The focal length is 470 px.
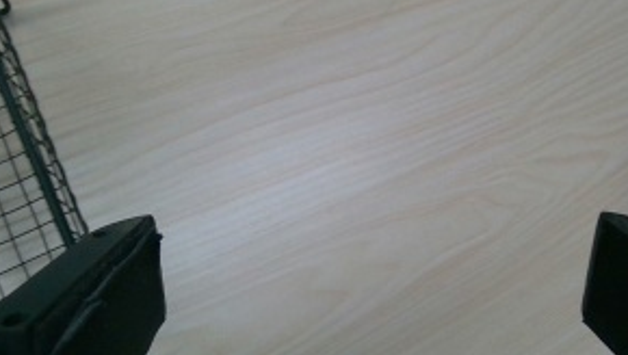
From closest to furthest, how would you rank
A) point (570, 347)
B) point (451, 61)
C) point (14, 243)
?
point (14, 243) < point (570, 347) < point (451, 61)

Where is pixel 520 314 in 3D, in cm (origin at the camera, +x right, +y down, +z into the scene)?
(13.9, 9.2, 30.6)

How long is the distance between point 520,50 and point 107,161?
1.016 ft

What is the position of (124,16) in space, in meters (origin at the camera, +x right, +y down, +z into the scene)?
(-0.120, -0.102, 0.308)

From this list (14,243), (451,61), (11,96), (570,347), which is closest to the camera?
(11,96)

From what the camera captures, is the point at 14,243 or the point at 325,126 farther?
the point at 325,126

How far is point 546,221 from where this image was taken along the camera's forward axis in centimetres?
33.0

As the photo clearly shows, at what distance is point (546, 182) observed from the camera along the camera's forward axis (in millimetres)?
339

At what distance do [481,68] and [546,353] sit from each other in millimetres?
209

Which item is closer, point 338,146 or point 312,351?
point 312,351

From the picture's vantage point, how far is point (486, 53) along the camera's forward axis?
1.183ft

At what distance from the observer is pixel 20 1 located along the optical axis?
29.6 centimetres

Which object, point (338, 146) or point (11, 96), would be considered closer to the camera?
point (11, 96)

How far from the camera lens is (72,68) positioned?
0.290 metres

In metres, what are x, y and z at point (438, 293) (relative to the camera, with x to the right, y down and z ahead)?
(0.081, 0.075, 0.299)

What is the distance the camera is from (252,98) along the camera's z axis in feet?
1.019

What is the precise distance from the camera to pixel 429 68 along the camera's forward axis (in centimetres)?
34.7

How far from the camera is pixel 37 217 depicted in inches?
10.38

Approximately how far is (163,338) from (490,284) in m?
0.209

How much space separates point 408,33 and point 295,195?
0.153 m

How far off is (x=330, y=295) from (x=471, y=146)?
14.9 centimetres

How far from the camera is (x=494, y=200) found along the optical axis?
327 millimetres

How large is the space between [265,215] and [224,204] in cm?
2.6
